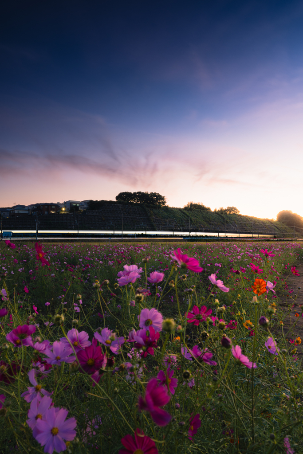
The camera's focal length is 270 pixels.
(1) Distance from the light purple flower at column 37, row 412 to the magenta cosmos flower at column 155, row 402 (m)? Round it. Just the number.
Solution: 0.19
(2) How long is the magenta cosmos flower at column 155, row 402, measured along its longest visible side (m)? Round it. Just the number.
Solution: 0.07
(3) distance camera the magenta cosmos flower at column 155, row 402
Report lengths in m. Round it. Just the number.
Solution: 0.42
